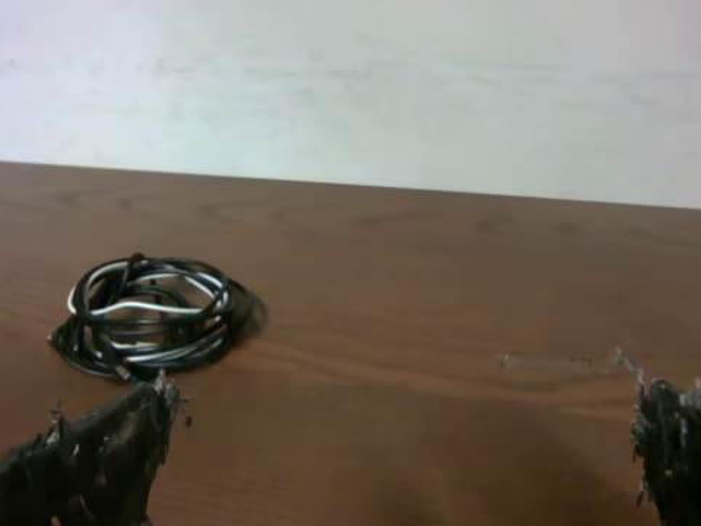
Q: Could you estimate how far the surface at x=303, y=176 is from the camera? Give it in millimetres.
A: 652 millimetres
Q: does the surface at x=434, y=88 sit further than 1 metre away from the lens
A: no
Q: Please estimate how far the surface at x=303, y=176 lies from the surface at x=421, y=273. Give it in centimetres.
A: 27.4 centimetres
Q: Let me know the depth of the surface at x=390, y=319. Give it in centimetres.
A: 39.2 centimetres
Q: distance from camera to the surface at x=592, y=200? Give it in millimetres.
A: 568 millimetres
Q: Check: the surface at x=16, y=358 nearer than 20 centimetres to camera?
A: no
